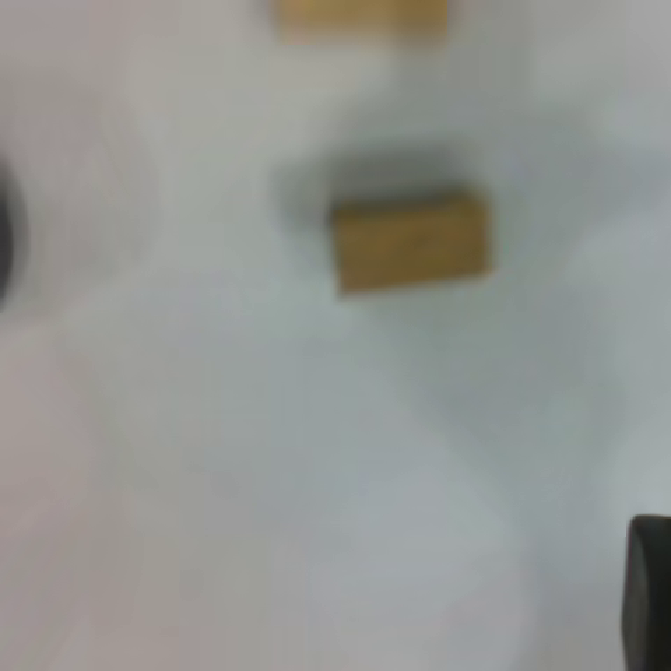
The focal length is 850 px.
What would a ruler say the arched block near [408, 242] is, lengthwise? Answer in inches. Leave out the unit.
2
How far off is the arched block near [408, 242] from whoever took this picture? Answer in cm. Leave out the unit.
33
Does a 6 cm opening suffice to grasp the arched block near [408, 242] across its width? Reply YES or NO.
YES.
